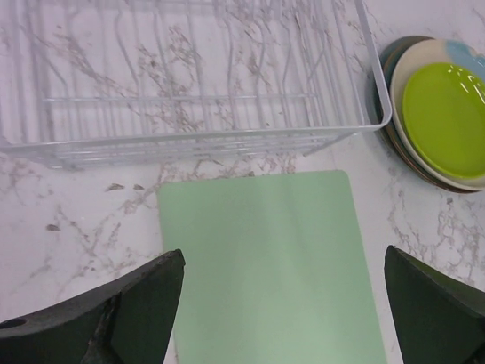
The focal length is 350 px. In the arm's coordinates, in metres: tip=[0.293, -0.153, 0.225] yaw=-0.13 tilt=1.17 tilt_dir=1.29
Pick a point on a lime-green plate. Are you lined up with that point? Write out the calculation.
Lime-green plate: pixel (454, 119)
Spot straight below the gripper: (214, 287)
Error right in the picture ≈ 0.285 m
Error up in the picture ≈ 0.210 m
Picture right, in the arm's axes = (cos(yaw), sin(yaw)) = (cos(-0.13), sin(-0.13)) = (0.992, -0.130)
Picture up, in the arm's axes = (-sin(yaw), cos(yaw)) = (0.130, 0.992)
Move = error right · picture right + error up · picture up = 0.285 · (0.992, -0.130) + 0.210 · (0.130, 0.992) = (0.310, 0.171) m
Target = tip + move = (0.293, -0.153) + (0.310, 0.171) = (0.603, 0.018) m
Distance to move = √(0.310² + 0.171²) = 0.354 m
Lined up (within 0.02 m)? 0.354 ≥ 0.02, so no
